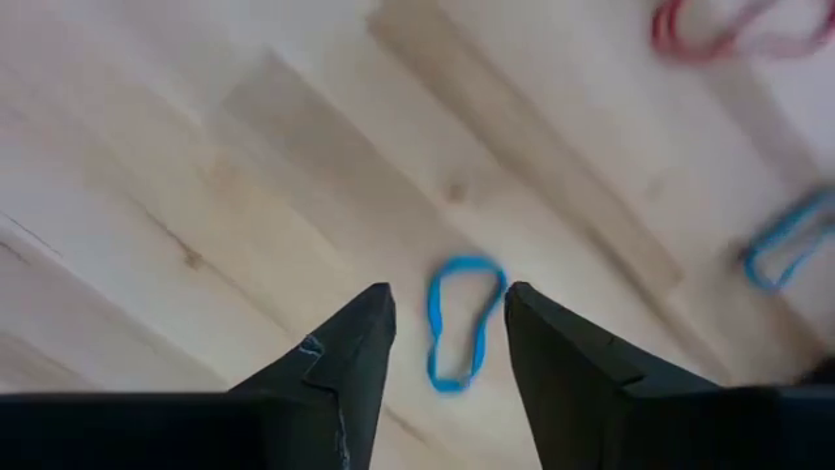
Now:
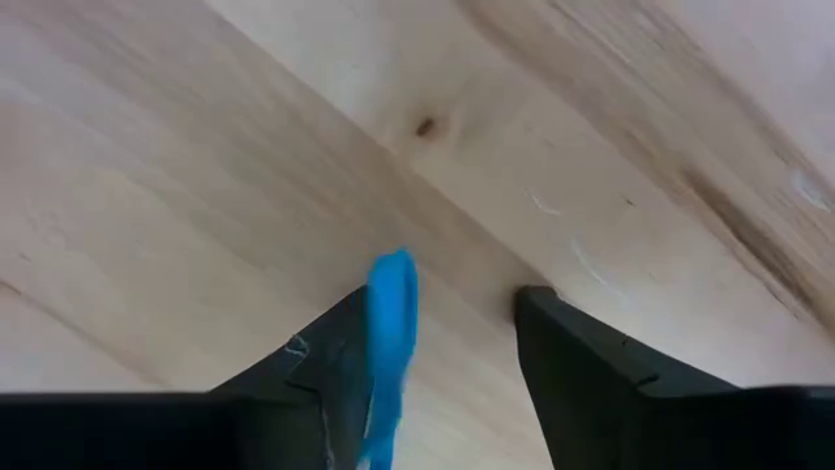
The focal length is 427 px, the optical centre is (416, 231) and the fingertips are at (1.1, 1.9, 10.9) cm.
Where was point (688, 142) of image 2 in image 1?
[589, 215]
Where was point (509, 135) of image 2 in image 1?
[497, 202]
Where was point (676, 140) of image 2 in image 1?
[583, 213]
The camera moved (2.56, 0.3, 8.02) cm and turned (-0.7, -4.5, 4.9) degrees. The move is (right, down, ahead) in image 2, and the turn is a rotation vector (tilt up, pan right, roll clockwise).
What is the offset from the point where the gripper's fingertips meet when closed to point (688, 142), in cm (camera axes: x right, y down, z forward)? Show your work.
Same point in image 1: (589, 215)
Lens distortion: small
Corrected for the turn = (589, 215) rotated by (0.7, 4.5, -4.9) degrees = (627, 192)
Disparity in x = 627 - 688 = -61 px
Pixels from centre = 627 - 416 = 211 px
Depth = (focal length × move right - pixels from centre × move ahead) / disparity = (427 × 2.56 - 211 × 8.02) / (-61) = (1093.12 - 1692.22) / (-61) = -599.1 / (-61) = 9.8 cm
Right of the camera = (x - centre x) × depth / focal length = (688 - 416) × 9.8 / 427 = 6.2 cm
Down from the camera = (y - centre y) × depth / focal length = (142 - 231) × 9.8 / 427 = -2.0 cm
From the fingertips = (right, down, depth) - fingertips = (6.2, -2.0, 9.8) - (1.1, 1.9, 10.9) = (5.1, -3.9, -1.1) cm
Between the fingers? no
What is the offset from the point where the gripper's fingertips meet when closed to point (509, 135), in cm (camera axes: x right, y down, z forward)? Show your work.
Same point in image 1: (497, 202)
Lens distortion: small
Corrected for the turn = (497, 202) rotated by (0.7, 4.5, -4.9) degrees = (529, 188)
Disparity in y = 188 - 135 = 53 px
Pixels from centre = 188 - 231 = -43 px
Depth = (focal length × move down - pixels from centre × move ahead) / disparity = (427 × 0.3 - (-43) × 8.02) / 53 = (128.1 - (-344.86)) / 53 = 472.96 / 53 = 8.9 cm
Right of the camera = (x - centre x) × depth / focal length = (509 - 416) × 8.9 / 427 = 1.9 cm
Down from the camera = (y - centre y) × depth / focal length = (135 - 231) × 8.9 / 427 = -2.0 cm
From the fingertips = (right, down, depth) - fingertips = (1.9, -2.0, 8.9) - (1.1, 1.9, 10.9) = (0.8, -3.9, -2.0) cm
Between the fingers? no
